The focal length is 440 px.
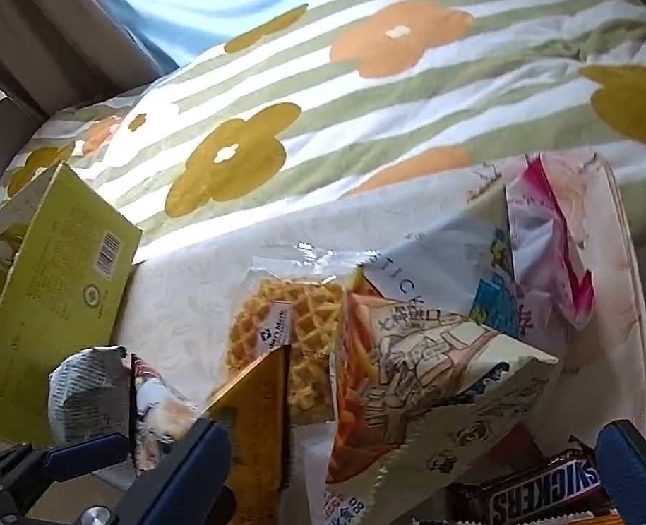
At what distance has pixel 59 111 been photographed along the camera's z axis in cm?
141.1

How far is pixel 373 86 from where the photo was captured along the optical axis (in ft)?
2.334

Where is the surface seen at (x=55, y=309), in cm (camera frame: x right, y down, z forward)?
(-22.3, 3.1, 30.6)

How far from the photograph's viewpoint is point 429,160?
1.614 feet

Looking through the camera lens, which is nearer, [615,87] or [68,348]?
[68,348]

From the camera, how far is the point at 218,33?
1.407 meters

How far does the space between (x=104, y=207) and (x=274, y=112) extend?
494 mm

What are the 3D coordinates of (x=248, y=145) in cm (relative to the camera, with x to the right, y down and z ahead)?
(-14.3, -21.6, 77.6)

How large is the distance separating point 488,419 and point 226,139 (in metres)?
0.807

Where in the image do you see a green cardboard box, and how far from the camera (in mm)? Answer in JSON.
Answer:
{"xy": [50, 328], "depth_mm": 297}

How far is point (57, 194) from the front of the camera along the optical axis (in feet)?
1.079

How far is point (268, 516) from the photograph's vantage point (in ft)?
0.593

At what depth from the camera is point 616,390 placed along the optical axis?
0.163 meters

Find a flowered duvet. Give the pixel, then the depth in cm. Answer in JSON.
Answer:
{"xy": [410, 102], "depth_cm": 65.1}

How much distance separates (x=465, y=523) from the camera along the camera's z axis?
12.9cm

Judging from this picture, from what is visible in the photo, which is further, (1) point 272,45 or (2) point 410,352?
(1) point 272,45

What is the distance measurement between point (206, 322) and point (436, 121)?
0.446 m

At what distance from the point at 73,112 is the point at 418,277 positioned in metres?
1.679

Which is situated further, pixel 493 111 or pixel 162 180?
pixel 162 180
